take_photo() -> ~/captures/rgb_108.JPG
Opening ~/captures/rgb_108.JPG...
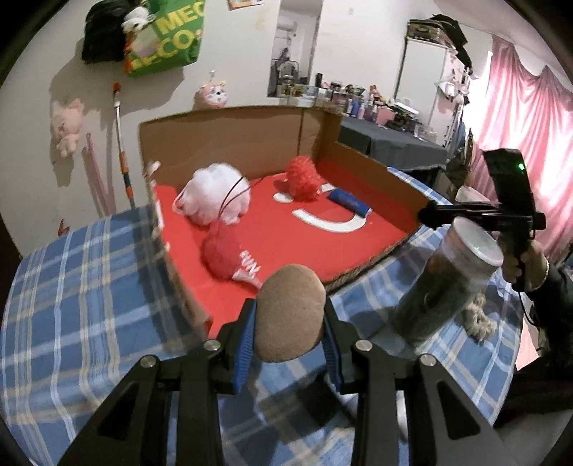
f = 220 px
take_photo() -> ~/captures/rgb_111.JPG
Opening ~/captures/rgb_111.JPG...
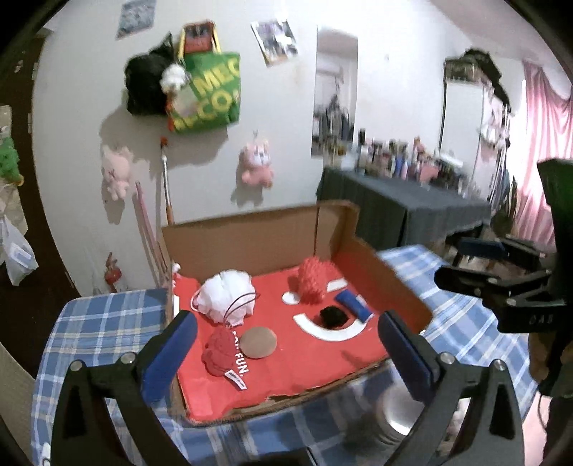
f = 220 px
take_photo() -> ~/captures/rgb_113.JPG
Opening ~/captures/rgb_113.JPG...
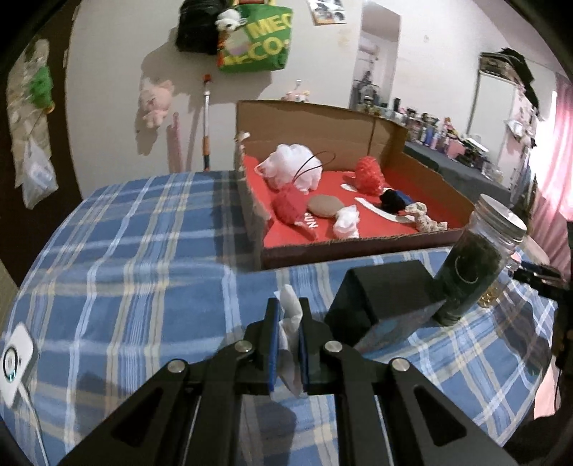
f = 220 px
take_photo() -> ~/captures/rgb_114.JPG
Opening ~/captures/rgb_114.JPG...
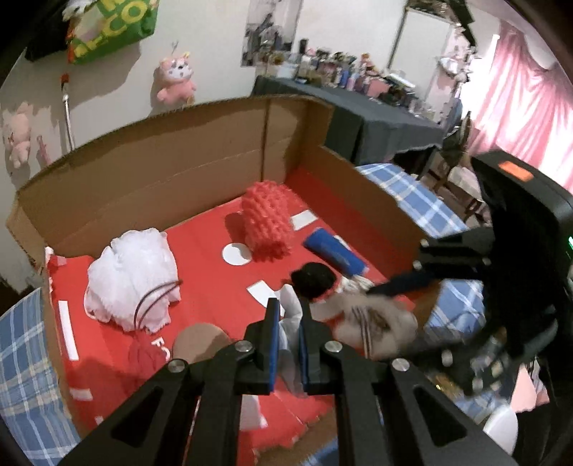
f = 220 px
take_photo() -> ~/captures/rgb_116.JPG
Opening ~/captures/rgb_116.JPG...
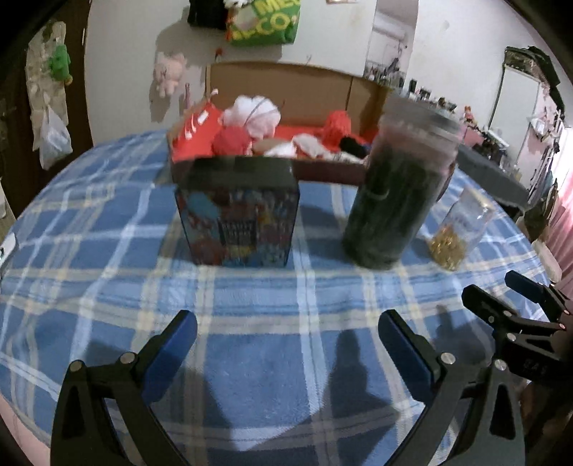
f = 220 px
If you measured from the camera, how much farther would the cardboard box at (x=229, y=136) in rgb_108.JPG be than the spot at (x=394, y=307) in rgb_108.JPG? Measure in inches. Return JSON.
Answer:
{"answer_in": 3.3}
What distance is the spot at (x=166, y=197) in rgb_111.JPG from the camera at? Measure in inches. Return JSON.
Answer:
{"answer_in": 36.4}
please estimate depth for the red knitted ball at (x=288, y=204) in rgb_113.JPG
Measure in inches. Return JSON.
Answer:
{"answer_in": 9.9}
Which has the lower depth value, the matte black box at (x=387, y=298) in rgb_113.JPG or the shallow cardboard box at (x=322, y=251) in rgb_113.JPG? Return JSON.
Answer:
{"answer": "matte black box"}
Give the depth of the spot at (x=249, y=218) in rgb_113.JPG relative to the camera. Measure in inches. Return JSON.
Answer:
{"answer_in": 8.0}
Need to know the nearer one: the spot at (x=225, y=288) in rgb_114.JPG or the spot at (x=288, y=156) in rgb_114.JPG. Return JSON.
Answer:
{"answer": "spot at (x=225, y=288) in rgb_114.JPG"}
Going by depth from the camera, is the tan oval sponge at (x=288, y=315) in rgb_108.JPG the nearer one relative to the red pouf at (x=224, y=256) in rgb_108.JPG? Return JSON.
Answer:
{"answer": true}
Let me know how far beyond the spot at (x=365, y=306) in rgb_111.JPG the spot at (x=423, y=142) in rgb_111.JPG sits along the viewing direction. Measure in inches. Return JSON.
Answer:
{"answer_in": 42.4}
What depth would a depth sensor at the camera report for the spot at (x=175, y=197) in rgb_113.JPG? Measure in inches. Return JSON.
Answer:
{"answer_in": 11.9}
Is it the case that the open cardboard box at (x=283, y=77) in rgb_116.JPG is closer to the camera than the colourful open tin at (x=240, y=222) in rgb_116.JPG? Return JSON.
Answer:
{"answer": false}
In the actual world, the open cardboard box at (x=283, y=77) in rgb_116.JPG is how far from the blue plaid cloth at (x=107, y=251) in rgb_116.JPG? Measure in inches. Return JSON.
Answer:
{"answer_in": 16.0}
